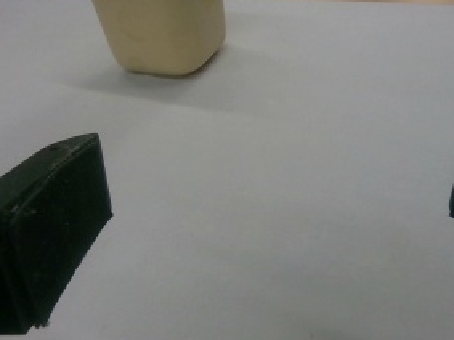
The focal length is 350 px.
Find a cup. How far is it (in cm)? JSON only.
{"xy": [158, 16], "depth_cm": 25.2}
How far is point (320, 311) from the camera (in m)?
0.135
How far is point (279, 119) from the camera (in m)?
0.235
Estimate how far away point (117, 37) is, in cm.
27.5
